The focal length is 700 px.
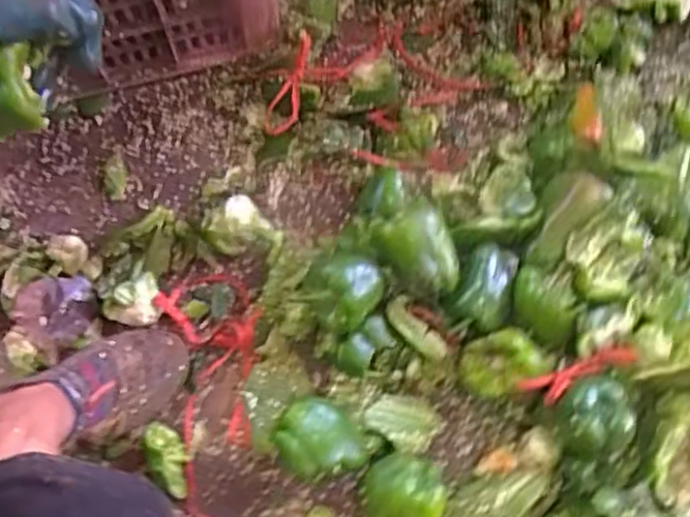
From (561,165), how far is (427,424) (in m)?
0.303

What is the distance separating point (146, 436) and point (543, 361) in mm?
387

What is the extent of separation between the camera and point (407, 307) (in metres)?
0.704

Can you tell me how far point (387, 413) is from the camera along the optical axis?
700 millimetres

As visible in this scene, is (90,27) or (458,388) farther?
(458,388)

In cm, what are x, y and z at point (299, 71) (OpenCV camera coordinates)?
(-4.9, -20.1, 75.9)

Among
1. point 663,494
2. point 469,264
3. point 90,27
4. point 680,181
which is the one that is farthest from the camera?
point 680,181

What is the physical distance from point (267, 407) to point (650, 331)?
0.371 metres

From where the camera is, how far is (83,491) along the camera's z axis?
20.07 inches

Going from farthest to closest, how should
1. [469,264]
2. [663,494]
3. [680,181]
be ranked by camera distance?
[680,181] → [469,264] → [663,494]

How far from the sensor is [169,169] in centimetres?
78.7

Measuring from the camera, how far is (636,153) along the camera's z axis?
2.530 feet

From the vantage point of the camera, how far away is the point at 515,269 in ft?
2.260

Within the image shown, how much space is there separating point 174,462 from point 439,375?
0.274 m

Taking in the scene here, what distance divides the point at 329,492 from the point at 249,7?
0.506 metres

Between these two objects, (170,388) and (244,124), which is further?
(244,124)

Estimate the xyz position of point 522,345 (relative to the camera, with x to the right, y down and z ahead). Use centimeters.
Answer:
(16.8, 8.2, 66.4)

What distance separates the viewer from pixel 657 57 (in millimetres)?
817

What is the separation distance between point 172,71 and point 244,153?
13.6 centimetres

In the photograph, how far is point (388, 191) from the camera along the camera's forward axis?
718 mm

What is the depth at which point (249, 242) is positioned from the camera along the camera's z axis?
0.767 meters

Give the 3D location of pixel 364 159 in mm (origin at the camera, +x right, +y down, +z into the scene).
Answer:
(21, -106, 756)

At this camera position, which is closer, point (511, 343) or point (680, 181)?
point (511, 343)
